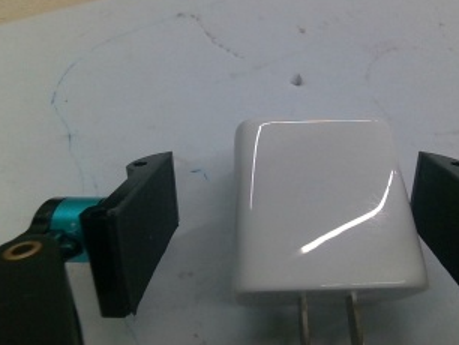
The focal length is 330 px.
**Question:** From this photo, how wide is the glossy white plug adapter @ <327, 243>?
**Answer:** roughly 3.9 cm

